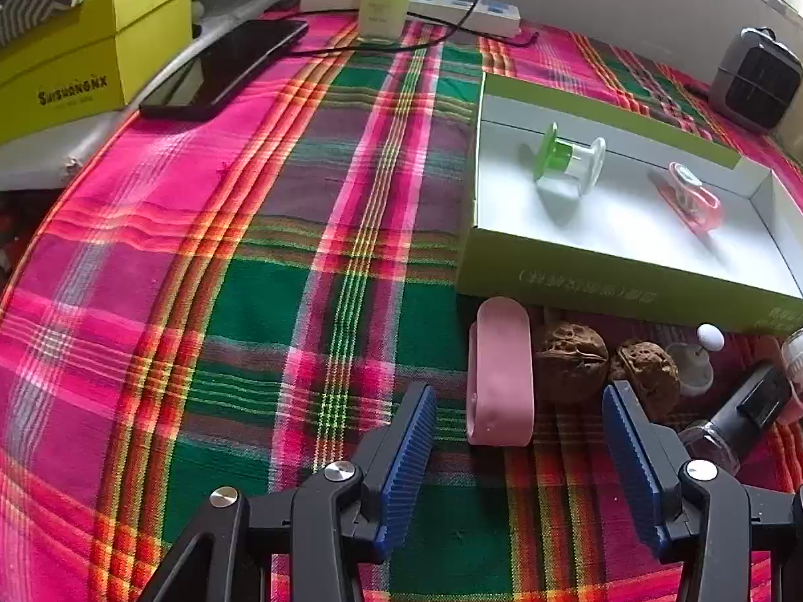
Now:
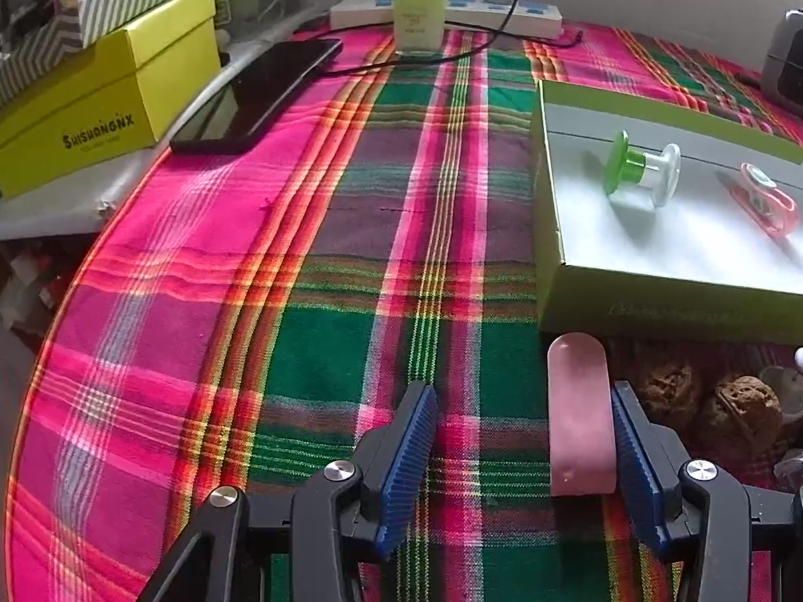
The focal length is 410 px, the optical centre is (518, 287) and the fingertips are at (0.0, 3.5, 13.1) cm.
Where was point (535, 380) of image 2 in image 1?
[449, 335]
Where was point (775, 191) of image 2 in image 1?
[700, 190]
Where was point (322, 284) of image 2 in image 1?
[267, 241]
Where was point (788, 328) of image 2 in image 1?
[698, 309]
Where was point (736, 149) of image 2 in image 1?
[670, 150]
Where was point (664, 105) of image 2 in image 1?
[605, 106]
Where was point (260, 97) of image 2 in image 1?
[226, 70]
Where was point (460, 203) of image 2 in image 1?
[397, 178]
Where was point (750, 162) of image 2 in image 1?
[679, 162]
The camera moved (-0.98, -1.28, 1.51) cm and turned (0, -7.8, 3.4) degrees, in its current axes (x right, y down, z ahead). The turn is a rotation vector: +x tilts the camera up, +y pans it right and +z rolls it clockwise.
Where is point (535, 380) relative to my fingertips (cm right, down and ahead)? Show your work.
In image 1: (449, 335)
Lens distortion: small
Without the rotation = (449, 335) rotated by (0, 7.8, -3.4) degrees = (508, 337)
Parallax in y = 337 − 380 = -43 px
Pixels from centre = 337 − 287 = 50 px
Depth = (focal length × move down − pixels from centre × move ahead) ÷ parallax = (410 × (-1.28) − 50 × 1.51) ÷ (-43) = (-524.8 − 75.5) ÷ (-43) = -600.3 ÷ (-43) = 14.0 cm
Right of the camera = (x − centre x) × depth ÷ focal length = (535 − 518) × 14.0 ÷ 410 = 0.6 cm
Down from the camera = (y − centre y) × depth ÷ focal length = (380 − 287) × 14.0 ÷ 410 = 3.2 cm
Offset = (right, down, depth) − fingertips = (0.6, 3.2, 14.0) − (0.0, 3.5, 13.1) = (0.6, -0.3, 0.9) cm
Between the fingers? maybe
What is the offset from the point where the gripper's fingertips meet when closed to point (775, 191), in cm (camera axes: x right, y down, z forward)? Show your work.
In image 1: (700, 190)
Lens distortion: too large to triangulate
Estimated depth ≈ 20.9 cm
Right of the camera ≈ 15.6 cm
Down from the camera ≈ -5.8 cm
Offset = (right, down, depth) − fingertips = (15.6, -5.8, 20.9) − (0.0, 3.5, 13.1) = (15.6, -9.3, 7.8) cm
Between the fingers? no
